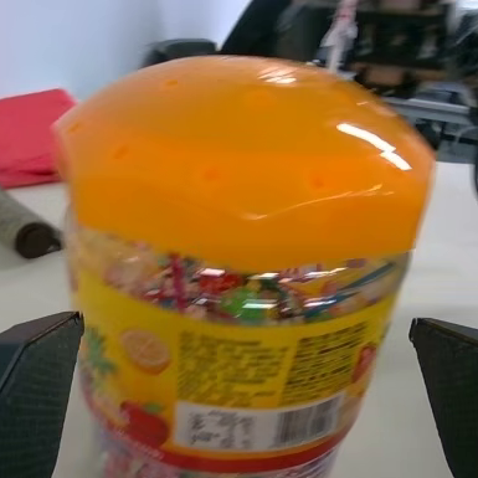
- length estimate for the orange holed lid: 11.8 cm.
